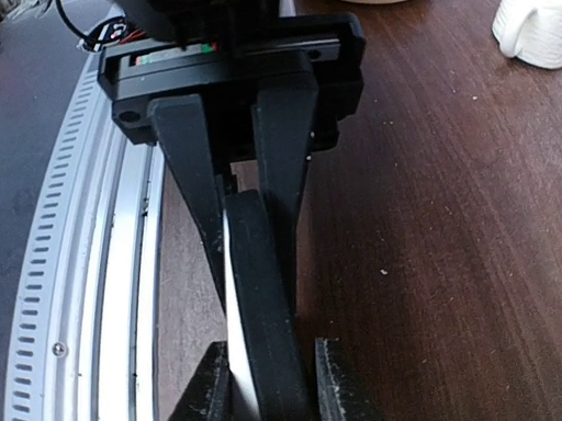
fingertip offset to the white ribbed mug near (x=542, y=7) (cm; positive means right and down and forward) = (26.4, -11.5, 25.6)
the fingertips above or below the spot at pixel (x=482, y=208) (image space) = below
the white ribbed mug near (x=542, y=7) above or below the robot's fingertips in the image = above
